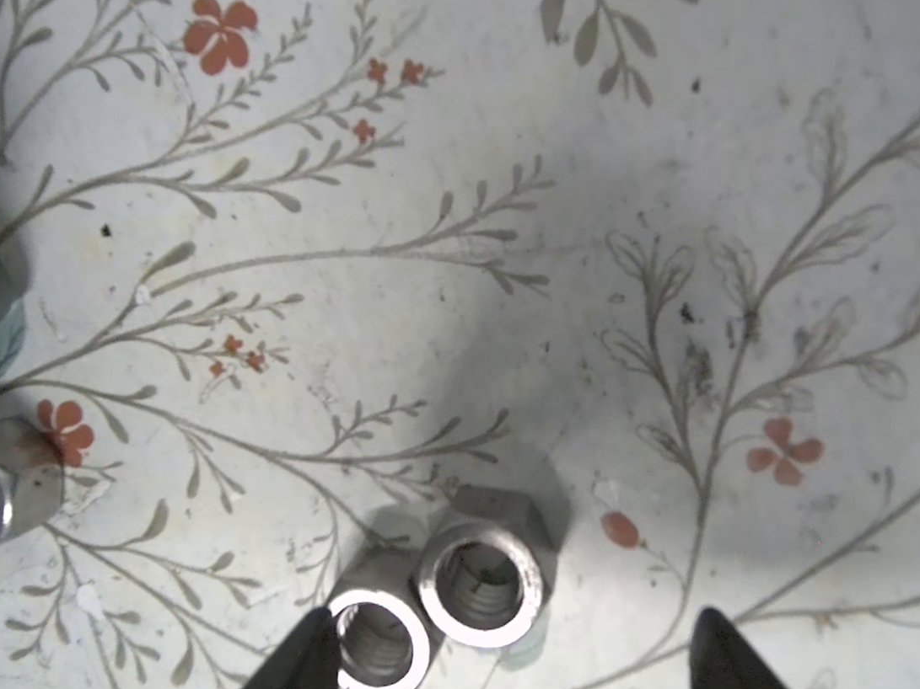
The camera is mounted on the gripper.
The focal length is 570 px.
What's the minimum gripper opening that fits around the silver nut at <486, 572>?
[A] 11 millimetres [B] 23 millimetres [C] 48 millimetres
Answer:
B
